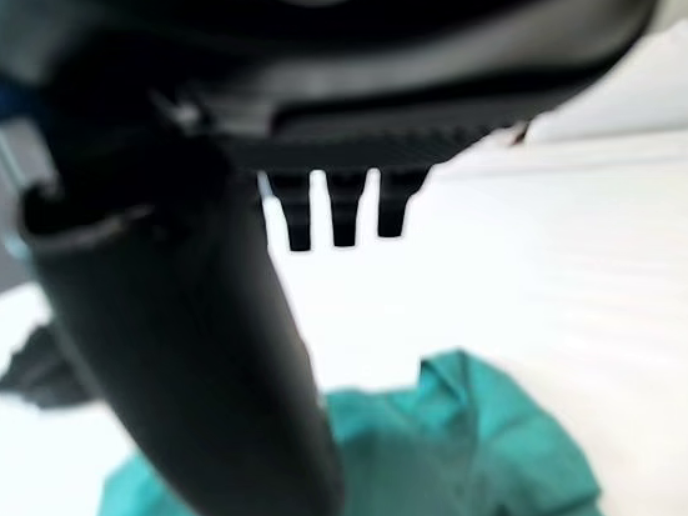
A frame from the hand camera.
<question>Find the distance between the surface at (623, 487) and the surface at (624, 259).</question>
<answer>14.3 inches</answer>
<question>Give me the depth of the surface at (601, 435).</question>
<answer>10.7 inches</answer>
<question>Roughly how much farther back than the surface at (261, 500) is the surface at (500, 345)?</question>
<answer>12.9 inches</answer>
